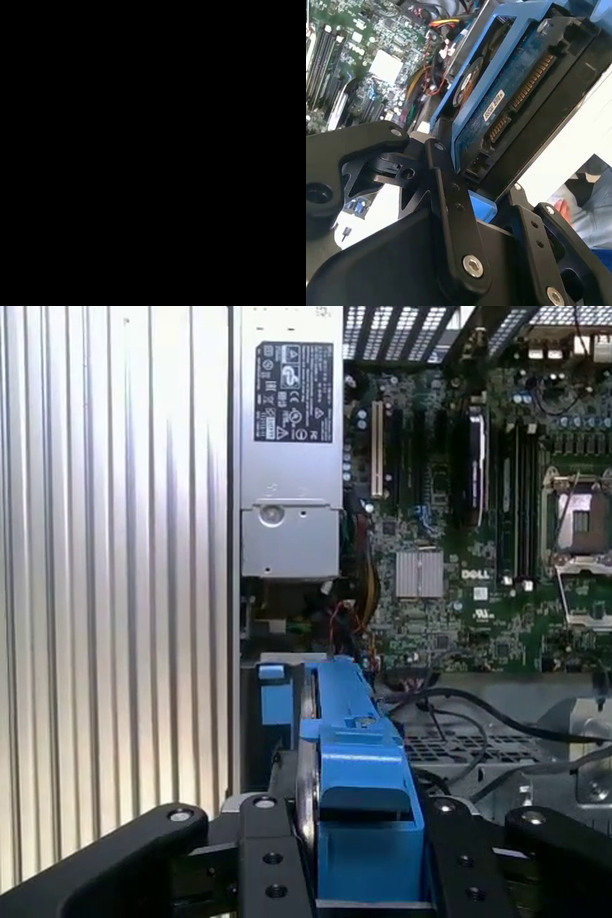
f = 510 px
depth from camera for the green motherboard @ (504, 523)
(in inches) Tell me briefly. Roughly 19.1in from the viewpoint.
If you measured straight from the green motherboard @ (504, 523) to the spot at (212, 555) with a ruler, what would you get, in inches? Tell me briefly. Just about 11.3in.
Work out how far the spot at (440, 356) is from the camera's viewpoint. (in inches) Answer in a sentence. I'd say 18.2in.
